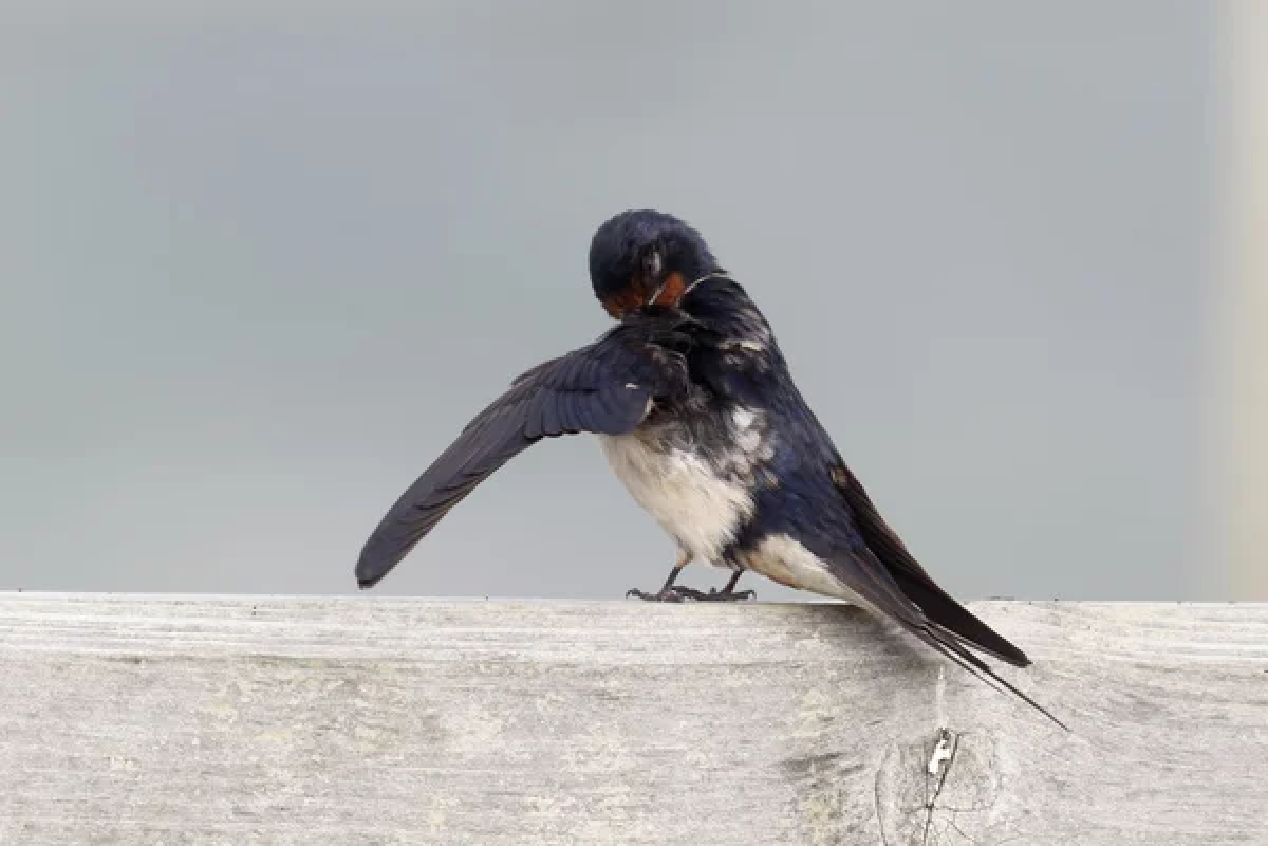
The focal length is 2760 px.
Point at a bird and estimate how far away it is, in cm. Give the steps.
Position in the image: (698, 445)
Edge pixels: (546, 362), (1059, 724)
Size in the image = √((1059 - 546)² + (724 - 362)²) = 628 px
True size ≈ 14.7 cm
Distance = focal length · true size / size in the image = 2760 · 14.7 / 628 = 64.6 cm
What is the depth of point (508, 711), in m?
0.530
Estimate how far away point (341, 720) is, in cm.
52.8
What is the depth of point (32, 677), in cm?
53.0
